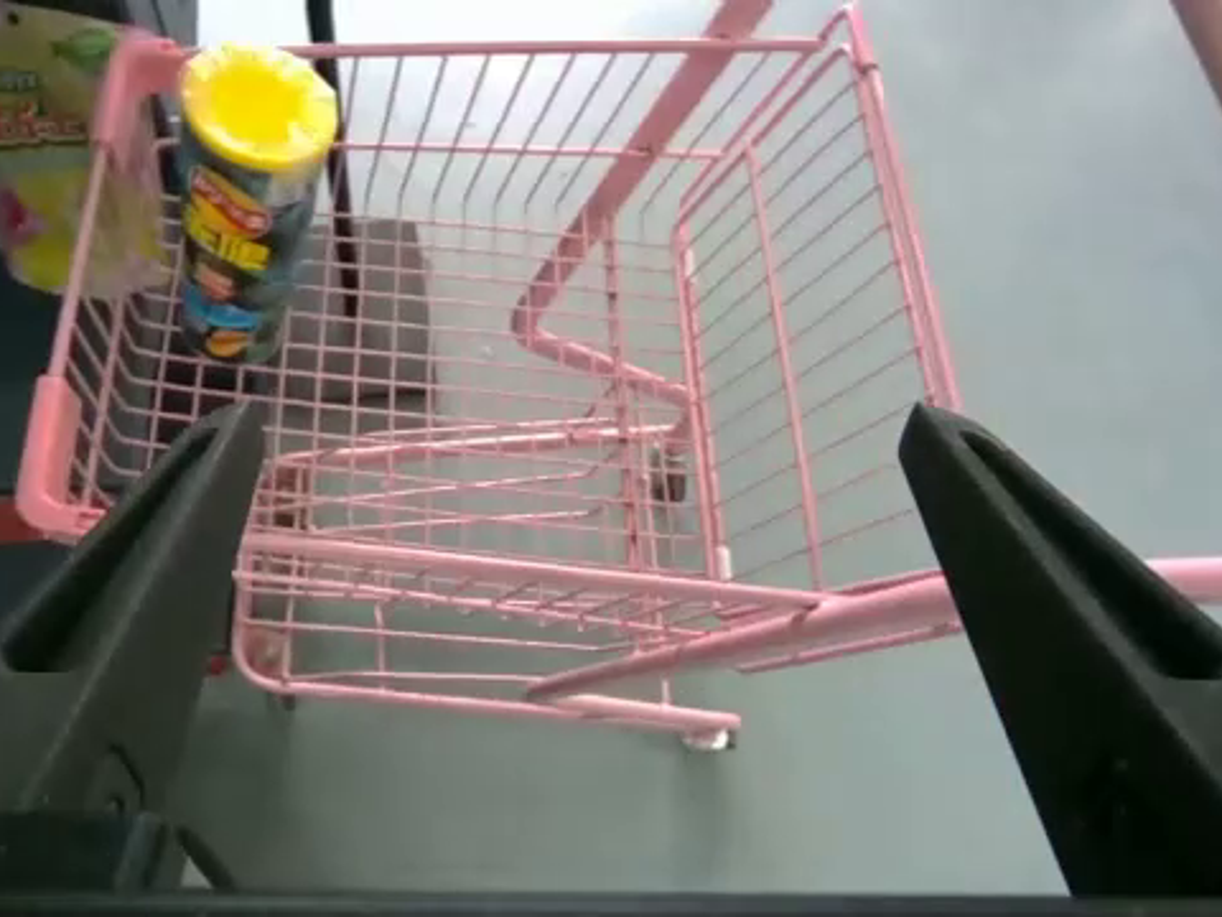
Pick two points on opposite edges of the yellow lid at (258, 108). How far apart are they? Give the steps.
Actual size ≈ 6.7 cm
Opposite edges: (182, 101), (336, 117)
Size in the image = √((336 - 182)² + (117 - 101)²) = 155 px
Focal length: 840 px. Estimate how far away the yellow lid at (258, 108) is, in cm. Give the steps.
Distance from the camera = focal length × actual size / size in the image = 840 × 6.7 / 155 = 36.3 cm
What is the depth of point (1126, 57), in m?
1.760
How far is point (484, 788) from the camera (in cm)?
105.8
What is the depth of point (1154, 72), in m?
1.757
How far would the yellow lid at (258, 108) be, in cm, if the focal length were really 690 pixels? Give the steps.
Distance from the camera = focal length × actual size / size in the image = 690 × 6.7 / 155 = 29.8 cm
